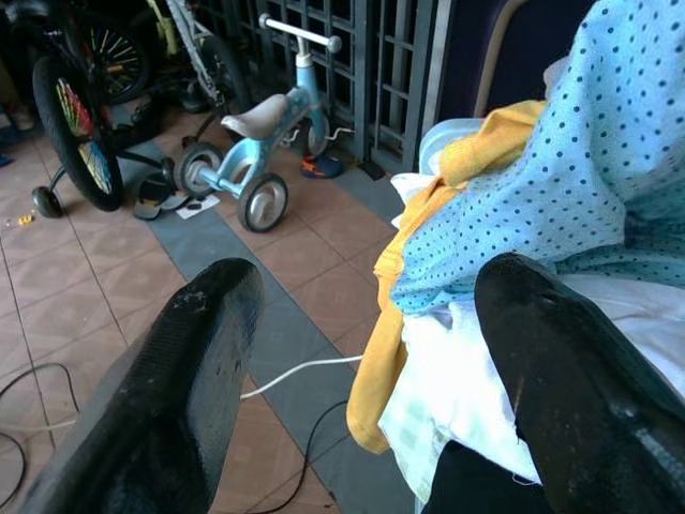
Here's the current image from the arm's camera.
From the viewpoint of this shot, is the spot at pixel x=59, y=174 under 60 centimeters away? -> No
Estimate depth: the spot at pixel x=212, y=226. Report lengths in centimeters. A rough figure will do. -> 122
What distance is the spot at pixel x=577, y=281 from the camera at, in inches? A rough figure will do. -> 8
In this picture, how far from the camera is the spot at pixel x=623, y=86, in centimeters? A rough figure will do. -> 14
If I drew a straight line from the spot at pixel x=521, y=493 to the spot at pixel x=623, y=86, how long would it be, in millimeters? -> 182
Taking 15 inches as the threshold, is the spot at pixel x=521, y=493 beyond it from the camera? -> No
